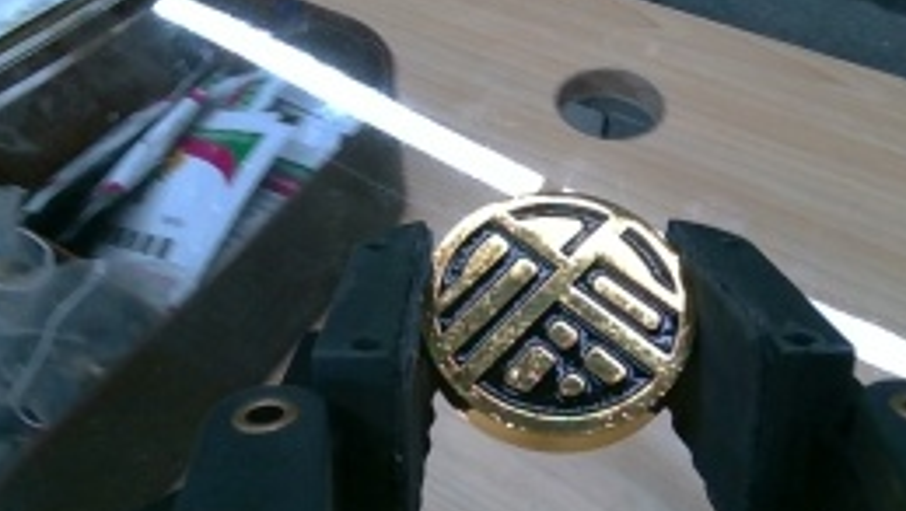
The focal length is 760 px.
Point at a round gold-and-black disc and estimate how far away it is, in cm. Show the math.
Position in the image: (557, 299)
Endpoints: (559, 197), (559, 449)
Apparent size = 449 - 197 = 252 px
Actual size: about 3.1 cm
Depth = focal length * actual size / apparent size = 760 * 3.1 / 252 = 9.3 cm
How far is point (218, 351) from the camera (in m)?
0.224
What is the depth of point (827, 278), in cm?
28.5
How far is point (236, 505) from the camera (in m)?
0.057
